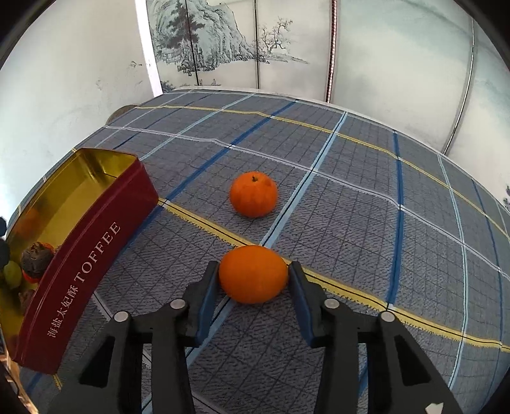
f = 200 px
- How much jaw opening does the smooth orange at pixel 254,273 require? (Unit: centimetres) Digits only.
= 4
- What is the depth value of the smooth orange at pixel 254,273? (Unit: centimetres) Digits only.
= 10
